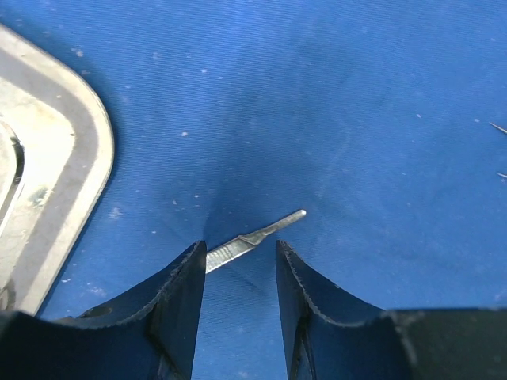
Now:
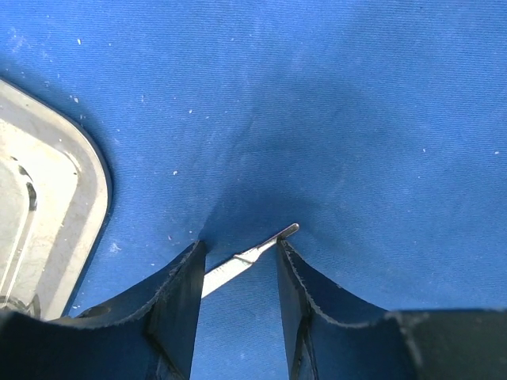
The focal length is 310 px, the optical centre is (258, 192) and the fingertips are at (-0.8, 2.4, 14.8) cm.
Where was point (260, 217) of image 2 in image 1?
[267, 182]
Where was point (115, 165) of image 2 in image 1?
[121, 124]
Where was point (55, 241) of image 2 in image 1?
[43, 210]
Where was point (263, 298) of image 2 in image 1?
[264, 269]
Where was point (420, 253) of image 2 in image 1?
[413, 215]
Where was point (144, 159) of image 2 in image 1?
[153, 119]
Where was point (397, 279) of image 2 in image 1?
[393, 240]
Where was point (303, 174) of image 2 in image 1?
[310, 138]
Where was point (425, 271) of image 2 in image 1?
[418, 232]
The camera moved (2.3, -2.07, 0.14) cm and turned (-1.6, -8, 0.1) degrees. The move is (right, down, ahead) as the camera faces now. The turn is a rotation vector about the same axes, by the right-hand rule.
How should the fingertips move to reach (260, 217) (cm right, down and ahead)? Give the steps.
In image 1: (267, 182)
Lens distortion: small
With the camera's turn undone = (267, 182) rotated by (1.6, 8, -0.1) degrees = (311, 173)
Disparity in x = 311 - 260 = 51 px
Pixels from centre = 311 - 258 = 53 px
Depth = (focal length · move right - pixels from centre · move ahead) / disparity = (310 · 2.3 - 53 · 0.14) / 51 = (713 - 7.42) / 51 = 705.58 / 51 = 13.8 cm
Right of the camera = (x - centre x) · depth / focal length = (260 - 258) · 13.8 / 310 = 0.1 cm
Down from the camera = (y - centre y) · depth / focal length = (217 - 192) · 13.8 / 310 = 1.1 cm
From the fingertips = (right, down, depth) - fingertips = (0.1, 1.1, 13.8) - (-0.8, 2.4, 14.8) = (0.9, -1.3, -1.0) cm
Between the fingers? maybe
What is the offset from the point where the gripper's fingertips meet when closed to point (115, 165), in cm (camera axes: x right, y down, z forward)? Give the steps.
In image 1: (121, 124)
Lens distortion: small
With the camera's turn undone = (121, 124) rotated by (1.6, 8, -0.1) degrees = (169, 119)
Disparity in x = 169 - 115 = 54 px
Pixels from centre = 169 - 258 = -89 px
Depth = (focal length · move right - pixels from centre · move ahead) / disparity = (310 · 2.3 - (-89) · 0.14) / 54 = (713 - (-12.46)) / 54 = 725.46 / 54 = 13.4 cm
Right of the camera = (x - centre x) · depth / focal length = (115 - 258) · 13.4 / 310 = -6.2 cm
Down from the camera = (y - centre y) · depth / focal length = (165 - 192) · 13.4 / 310 = -1.2 cm
From the fingertips = (right, down, depth) - fingertips = (-6.2, -1.2, 13.4) - (-0.8, 2.4, 14.8) = (-5.4, -3.6, -1.4) cm
Between the fingers? no
